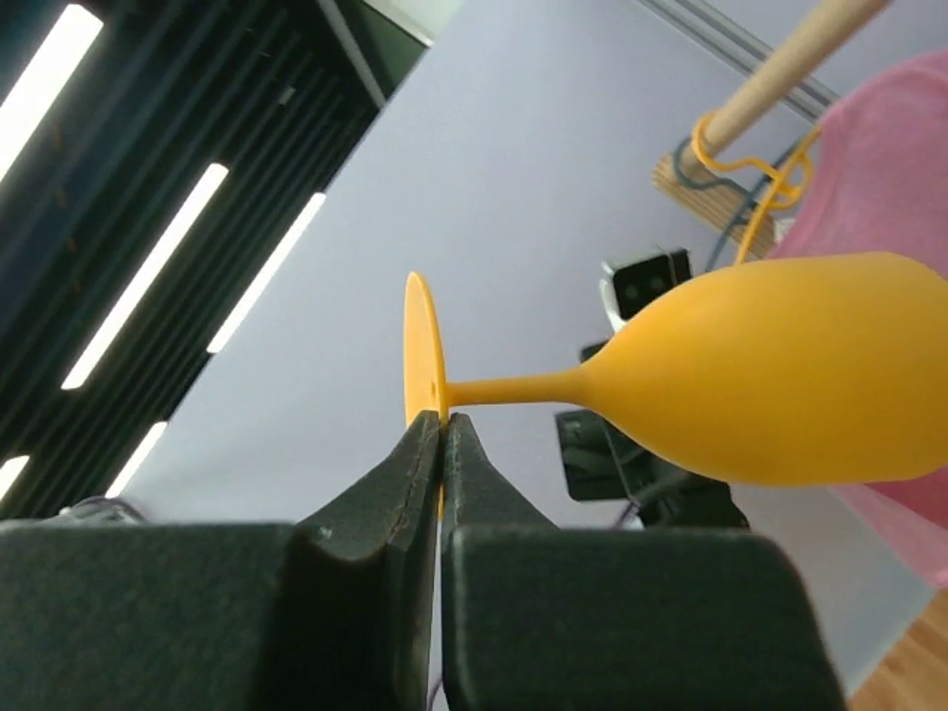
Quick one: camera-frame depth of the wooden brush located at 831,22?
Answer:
Maybe 32.3 cm.
